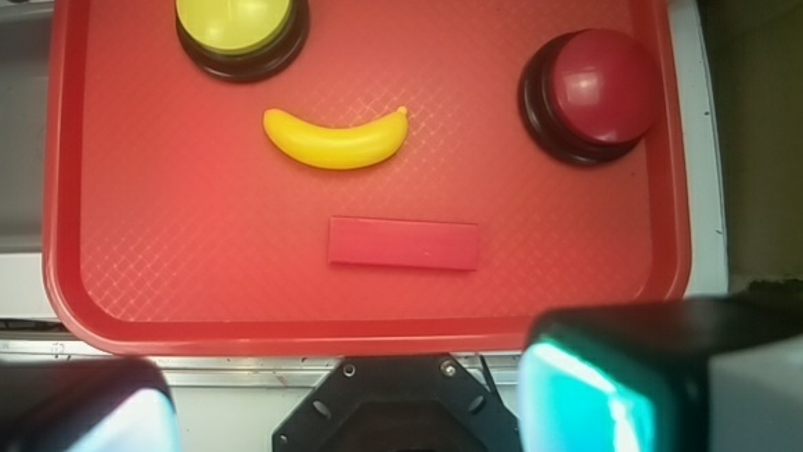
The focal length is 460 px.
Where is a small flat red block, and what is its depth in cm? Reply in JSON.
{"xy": [403, 246], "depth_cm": 28.4}
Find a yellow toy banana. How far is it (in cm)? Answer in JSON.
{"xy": [338, 139], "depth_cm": 28.1}
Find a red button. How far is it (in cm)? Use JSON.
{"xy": [591, 94], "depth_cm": 27.3}
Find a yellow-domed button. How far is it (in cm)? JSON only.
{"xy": [237, 6], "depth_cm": 27.4}
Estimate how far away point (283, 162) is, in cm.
29.7
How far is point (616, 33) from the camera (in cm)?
28.4
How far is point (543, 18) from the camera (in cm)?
31.1
